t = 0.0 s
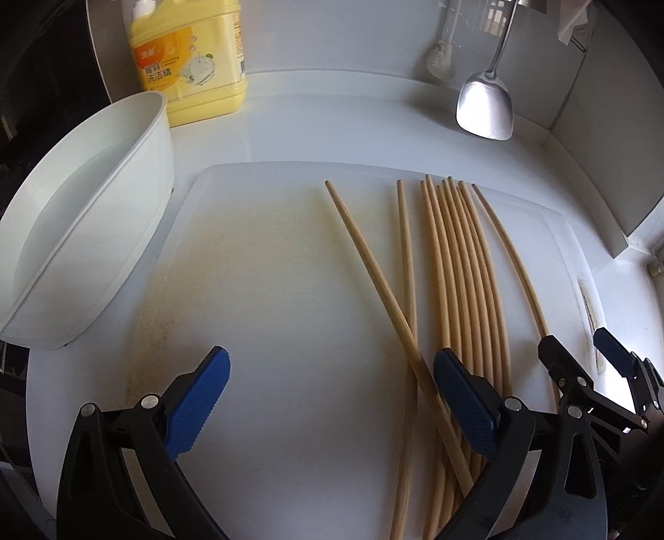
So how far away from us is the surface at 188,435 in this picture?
6.3 centimetres.
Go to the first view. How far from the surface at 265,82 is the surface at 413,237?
31.4 centimetres.
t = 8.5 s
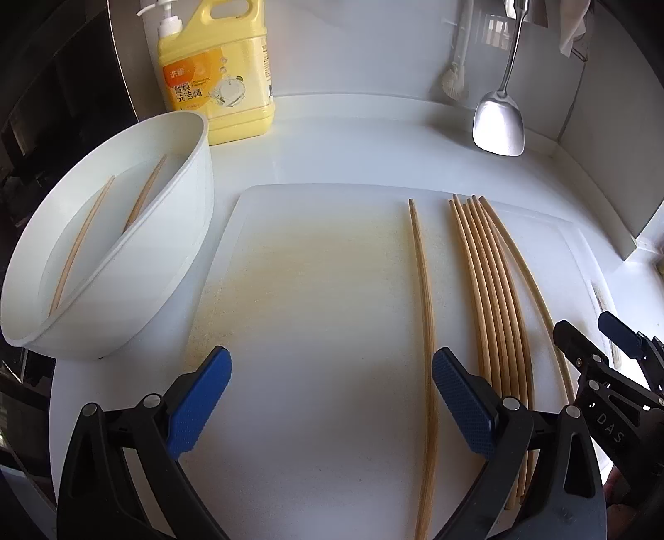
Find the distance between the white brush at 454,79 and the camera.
25.7 centimetres.
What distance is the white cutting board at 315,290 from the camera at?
15.7 centimetres.
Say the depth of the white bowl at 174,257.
14.4 centimetres.
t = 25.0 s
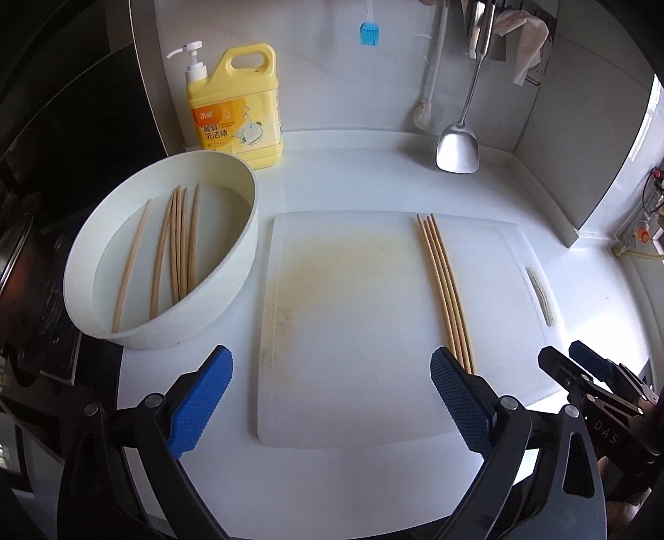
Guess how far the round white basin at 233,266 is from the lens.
21.4 centimetres.
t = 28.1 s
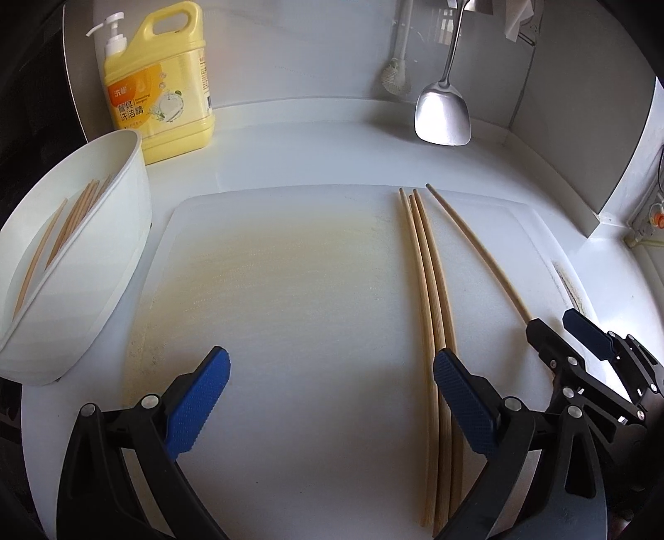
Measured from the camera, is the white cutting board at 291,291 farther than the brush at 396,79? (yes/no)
No.
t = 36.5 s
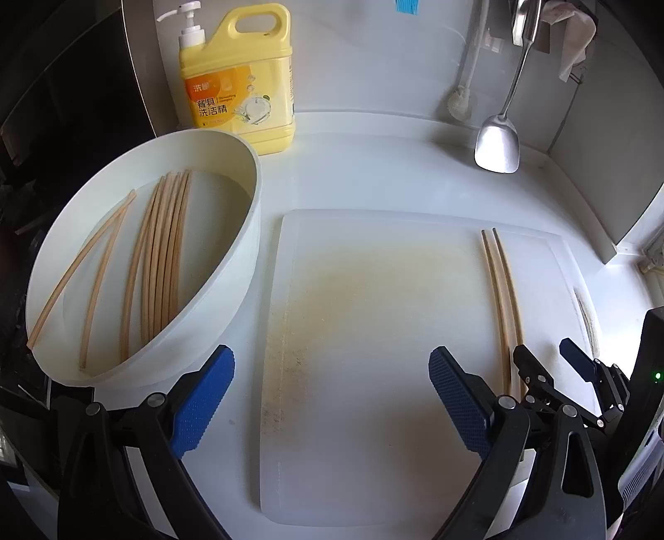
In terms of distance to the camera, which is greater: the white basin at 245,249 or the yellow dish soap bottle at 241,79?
The yellow dish soap bottle.
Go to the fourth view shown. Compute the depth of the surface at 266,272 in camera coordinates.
15.5 centimetres.
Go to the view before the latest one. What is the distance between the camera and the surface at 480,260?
17.3 centimetres.
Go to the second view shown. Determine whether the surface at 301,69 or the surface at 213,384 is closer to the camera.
The surface at 213,384.
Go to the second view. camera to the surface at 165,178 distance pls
21.5 centimetres.
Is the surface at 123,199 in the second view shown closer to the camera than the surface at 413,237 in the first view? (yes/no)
No.
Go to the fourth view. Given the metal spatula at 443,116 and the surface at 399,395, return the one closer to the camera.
The surface at 399,395.
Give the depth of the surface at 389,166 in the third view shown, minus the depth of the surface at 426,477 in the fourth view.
32.7 centimetres.
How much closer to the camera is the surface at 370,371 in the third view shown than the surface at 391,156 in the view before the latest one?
5.7 centimetres.
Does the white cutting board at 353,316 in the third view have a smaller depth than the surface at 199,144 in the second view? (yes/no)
No.
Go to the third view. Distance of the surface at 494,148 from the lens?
44.9 centimetres.
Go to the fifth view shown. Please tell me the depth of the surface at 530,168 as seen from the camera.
37.8 centimetres.
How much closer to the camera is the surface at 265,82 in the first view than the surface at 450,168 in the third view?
13.4 centimetres.
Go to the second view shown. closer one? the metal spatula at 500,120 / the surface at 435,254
The surface at 435,254.
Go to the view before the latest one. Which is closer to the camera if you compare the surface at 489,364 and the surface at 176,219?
The surface at 489,364.
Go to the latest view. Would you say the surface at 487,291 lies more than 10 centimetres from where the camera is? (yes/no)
Yes.
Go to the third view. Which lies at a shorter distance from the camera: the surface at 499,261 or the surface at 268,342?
The surface at 268,342.
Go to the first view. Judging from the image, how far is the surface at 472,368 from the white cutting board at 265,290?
12.1 centimetres.
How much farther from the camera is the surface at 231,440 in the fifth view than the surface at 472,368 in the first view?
3.0 centimetres.
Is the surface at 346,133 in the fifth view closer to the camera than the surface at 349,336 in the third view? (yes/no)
No.
